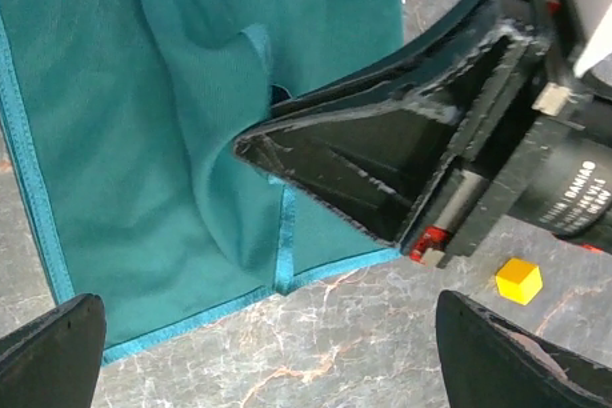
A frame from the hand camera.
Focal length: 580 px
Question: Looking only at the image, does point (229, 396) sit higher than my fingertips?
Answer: no

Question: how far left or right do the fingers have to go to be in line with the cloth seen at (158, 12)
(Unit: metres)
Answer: left 0.053m

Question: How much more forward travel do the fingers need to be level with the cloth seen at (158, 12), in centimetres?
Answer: 17.7cm

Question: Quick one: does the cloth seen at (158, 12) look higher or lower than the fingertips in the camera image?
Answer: higher

